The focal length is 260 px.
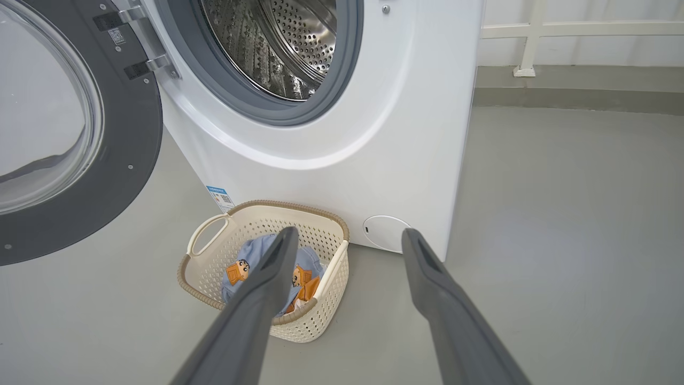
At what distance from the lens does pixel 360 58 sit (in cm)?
32.4

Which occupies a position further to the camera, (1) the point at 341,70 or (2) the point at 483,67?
(2) the point at 483,67

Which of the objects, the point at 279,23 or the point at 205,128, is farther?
the point at 279,23

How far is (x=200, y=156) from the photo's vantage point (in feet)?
1.901

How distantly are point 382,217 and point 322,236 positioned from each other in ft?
0.428

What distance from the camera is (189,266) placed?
0.472 meters

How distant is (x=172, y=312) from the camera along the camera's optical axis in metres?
0.551

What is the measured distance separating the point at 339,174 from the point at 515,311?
369mm

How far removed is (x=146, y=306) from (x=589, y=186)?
3.430ft

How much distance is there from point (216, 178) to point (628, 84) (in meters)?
1.242

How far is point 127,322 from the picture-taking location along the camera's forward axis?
21.64 inches

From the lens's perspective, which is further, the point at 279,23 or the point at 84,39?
the point at 279,23

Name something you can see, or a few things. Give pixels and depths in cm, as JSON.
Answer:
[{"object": "basket", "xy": [214, 267], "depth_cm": 51.8}, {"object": "white railing", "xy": [526, 54], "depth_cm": 85.7}]

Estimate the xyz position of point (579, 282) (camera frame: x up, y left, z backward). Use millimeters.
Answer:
(-159, -413, -442)

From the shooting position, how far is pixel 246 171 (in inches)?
21.56

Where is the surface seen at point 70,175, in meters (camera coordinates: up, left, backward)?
(0.022, 0.413, -0.390)

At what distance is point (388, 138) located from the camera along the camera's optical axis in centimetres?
36.1

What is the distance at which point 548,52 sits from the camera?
912 mm
